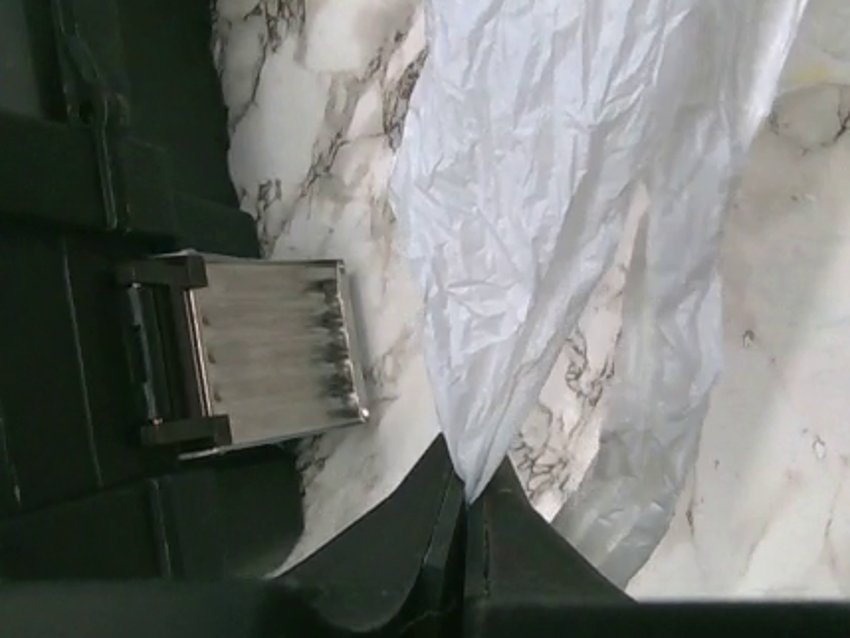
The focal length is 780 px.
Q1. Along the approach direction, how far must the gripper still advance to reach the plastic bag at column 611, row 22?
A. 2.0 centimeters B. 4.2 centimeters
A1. B. 4.2 centimeters

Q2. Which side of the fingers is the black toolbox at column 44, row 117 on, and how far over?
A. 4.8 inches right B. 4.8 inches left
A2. B. 4.8 inches left

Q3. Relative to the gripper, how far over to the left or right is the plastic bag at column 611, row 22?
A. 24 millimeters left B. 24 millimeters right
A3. B. 24 millimeters right

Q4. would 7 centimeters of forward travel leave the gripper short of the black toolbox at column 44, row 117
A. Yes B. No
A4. A. Yes

